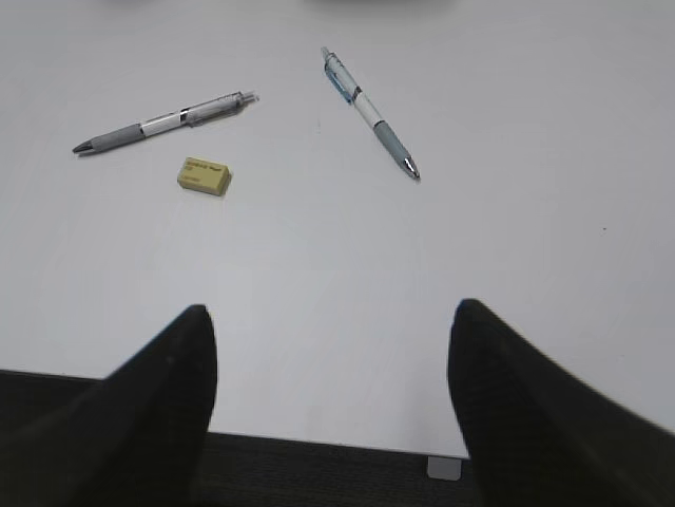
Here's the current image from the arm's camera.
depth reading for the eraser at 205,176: 382 mm
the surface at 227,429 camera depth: 316 mm
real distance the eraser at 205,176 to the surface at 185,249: 56 mm
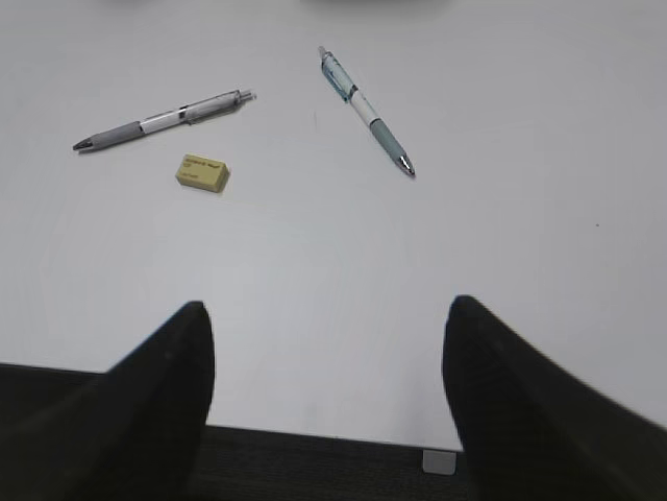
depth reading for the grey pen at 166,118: 408 mm
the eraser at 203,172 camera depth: 383 mm
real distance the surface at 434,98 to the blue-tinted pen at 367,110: 59 mm
